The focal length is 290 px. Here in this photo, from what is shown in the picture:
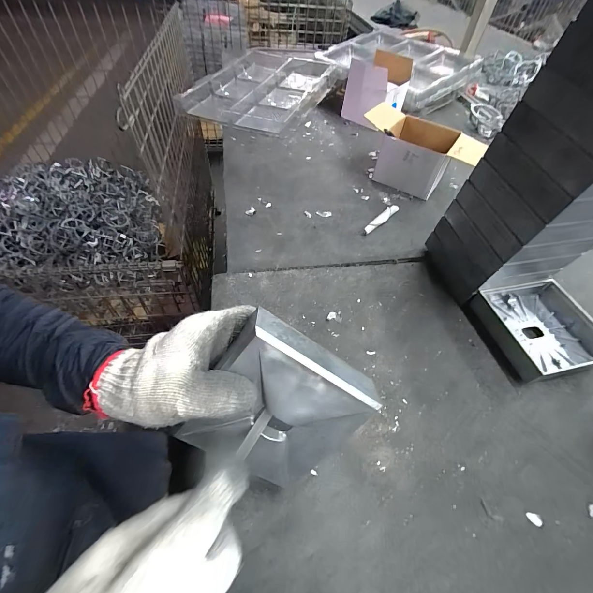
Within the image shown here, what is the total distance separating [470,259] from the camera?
0.431 metres

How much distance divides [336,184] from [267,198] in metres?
0.166

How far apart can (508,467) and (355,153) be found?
0.695 m

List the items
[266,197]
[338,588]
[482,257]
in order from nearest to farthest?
[338,588] < [482,257] < [266,197]

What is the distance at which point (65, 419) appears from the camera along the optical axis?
0.521 metres

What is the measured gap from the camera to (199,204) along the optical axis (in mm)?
1509

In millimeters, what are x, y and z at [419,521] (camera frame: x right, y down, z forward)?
(121, 222, 288)

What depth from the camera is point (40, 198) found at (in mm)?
1228

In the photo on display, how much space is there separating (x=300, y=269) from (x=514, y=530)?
0.399 m

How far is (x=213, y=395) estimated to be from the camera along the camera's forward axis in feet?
0.678

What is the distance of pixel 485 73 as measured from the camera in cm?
113.4

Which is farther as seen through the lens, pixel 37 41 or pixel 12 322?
pixel 37 41

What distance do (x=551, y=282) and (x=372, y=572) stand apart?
459 mm

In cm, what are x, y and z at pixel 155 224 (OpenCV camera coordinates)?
(-63.3, -32.5, 130.8)

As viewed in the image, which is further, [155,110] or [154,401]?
[155,110]

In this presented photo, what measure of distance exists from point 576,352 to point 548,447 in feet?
0.516

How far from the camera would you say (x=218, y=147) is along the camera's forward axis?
6.061 ft

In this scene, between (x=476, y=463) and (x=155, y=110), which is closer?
(x=476, y=463)

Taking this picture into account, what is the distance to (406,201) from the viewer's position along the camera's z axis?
0.626 metres

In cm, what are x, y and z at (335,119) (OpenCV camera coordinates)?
(11.2, -50.9, 83.7)

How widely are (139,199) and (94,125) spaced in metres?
0.439

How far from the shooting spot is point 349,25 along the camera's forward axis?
4.721 ft

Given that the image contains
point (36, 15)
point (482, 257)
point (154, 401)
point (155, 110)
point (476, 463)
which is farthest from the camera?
point (36, 15)
